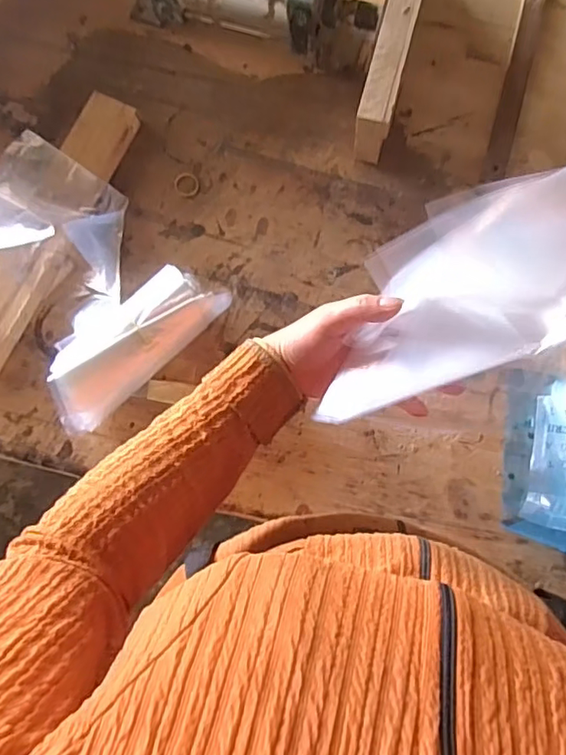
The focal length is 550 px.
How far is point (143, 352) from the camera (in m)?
0.49
